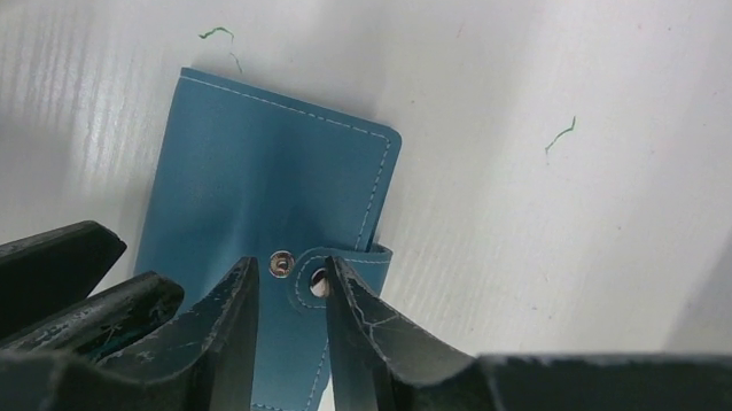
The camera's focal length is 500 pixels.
How far should I advance the hand so its fingertips are level with the blue wallet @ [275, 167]? [cm]
Answer:
3.0 cm or so.
